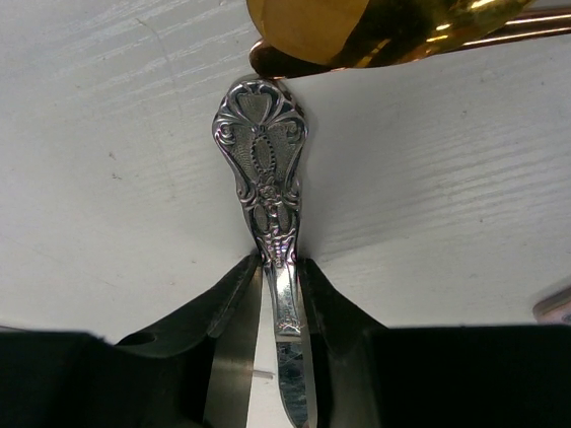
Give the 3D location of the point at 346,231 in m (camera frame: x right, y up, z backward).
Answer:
(0.021, -0.006, -0.133)

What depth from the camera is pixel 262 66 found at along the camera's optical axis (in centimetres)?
9.8

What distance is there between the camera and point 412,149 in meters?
0.111

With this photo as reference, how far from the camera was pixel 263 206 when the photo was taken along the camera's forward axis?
122 millimetres

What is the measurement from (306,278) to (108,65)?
79mm

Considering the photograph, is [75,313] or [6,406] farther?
[75,313]

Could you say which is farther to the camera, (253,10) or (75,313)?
(75,313)

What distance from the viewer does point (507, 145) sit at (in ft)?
0.354

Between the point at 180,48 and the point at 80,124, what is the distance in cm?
3.9

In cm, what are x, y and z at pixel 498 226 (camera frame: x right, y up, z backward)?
(7.0, -0.4, -12.7)

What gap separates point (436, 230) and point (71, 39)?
118 millimetres

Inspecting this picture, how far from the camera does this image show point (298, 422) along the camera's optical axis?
0.579 ft

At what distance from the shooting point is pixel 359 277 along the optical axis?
0.148 meters

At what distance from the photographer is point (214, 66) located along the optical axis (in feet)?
0.328

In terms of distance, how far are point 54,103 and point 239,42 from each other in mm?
56

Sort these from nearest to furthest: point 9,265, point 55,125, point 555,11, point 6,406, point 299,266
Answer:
point 6,406
point 555,11
point 55,125
point 299,266
point 9,265

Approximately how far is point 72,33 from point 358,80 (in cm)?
7.1

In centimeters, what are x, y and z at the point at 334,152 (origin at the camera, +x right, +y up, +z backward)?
(1.4, 1.8, -11.4)

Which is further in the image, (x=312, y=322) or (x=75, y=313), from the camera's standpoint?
(x=75, y=313)

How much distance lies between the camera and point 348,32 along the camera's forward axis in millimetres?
88

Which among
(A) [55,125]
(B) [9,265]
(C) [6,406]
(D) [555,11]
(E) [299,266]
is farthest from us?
(B) [9,265]

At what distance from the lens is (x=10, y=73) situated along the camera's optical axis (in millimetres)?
105

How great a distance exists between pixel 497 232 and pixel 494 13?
7.2 centimetres
